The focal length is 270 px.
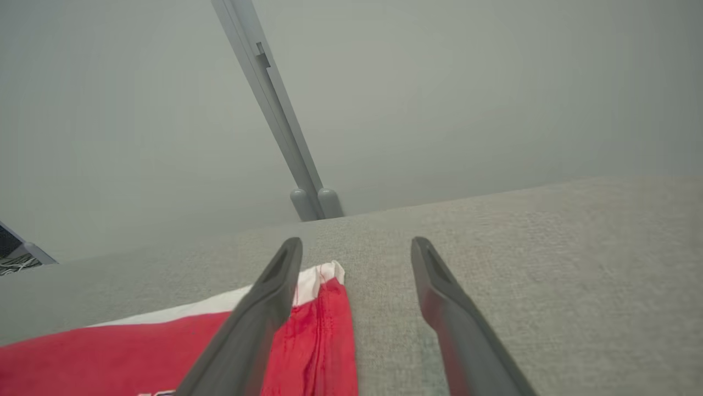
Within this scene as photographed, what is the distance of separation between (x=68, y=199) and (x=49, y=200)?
67 mm

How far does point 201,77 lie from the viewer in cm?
44.3

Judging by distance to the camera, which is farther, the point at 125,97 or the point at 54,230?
the point at 54,230

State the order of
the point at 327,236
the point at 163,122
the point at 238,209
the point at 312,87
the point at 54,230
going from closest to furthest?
the point at 327,236 → the point at 312,87 → the point at 163,122 → the point at 238,209 → the point at 54,230

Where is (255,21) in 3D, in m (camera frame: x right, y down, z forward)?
(-0.137, -0.284, 0.380)

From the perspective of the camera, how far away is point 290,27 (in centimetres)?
37.2

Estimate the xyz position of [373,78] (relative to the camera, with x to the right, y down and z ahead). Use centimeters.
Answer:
(3.3, -21.1, 40.0)

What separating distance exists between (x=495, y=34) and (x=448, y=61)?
2.45 inches

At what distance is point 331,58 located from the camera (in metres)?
0.391

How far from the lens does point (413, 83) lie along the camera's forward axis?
1.302 feet

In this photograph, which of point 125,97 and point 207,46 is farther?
point 125,97

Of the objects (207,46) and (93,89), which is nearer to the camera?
(207,46)

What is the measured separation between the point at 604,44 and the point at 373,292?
443 millimetres

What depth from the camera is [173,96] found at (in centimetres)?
46.8

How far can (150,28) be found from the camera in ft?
1.322

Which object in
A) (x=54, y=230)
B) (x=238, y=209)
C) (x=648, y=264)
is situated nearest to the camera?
(x=648, y=264)

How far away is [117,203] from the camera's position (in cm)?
64.9

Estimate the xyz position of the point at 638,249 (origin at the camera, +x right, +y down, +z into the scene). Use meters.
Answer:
(0.171, 0.017, 0.155)

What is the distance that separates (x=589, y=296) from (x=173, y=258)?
34.4cm

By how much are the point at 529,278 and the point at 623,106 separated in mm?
409

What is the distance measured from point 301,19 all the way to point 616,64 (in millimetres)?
428

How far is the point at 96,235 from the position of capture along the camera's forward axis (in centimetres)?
73.7

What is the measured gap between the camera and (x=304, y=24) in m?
0.368
